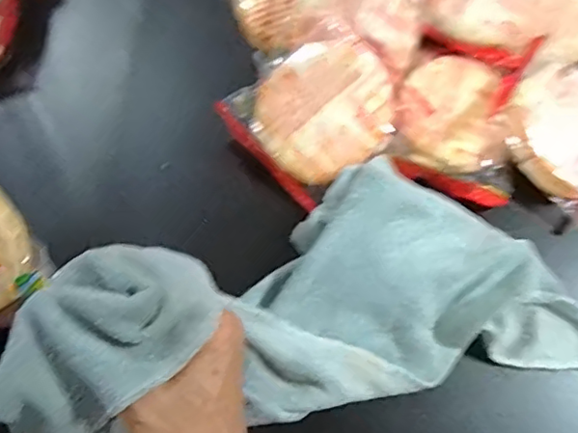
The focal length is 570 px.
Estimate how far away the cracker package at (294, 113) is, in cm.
34.7
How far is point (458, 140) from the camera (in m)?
0.351
